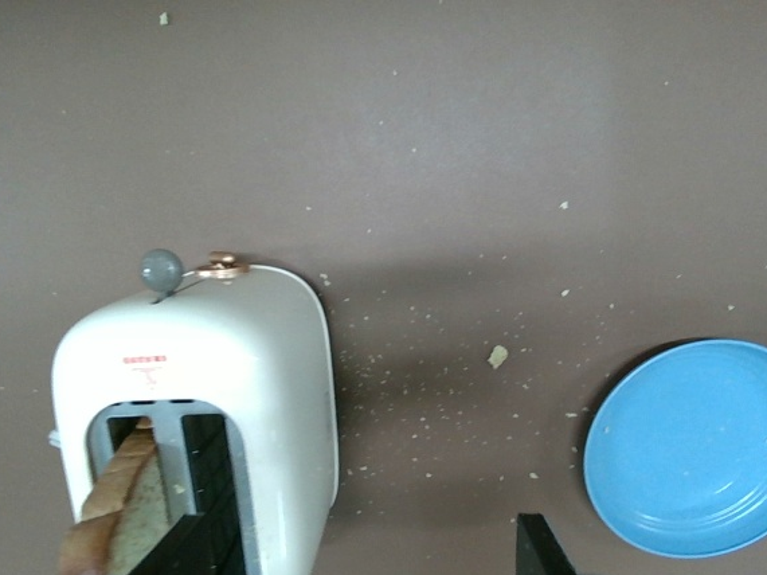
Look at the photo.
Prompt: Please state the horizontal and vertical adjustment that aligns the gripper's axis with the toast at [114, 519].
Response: 12.2 cm left and 3.4 cm down.

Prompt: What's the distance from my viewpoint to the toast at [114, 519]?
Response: 24.2 cm.

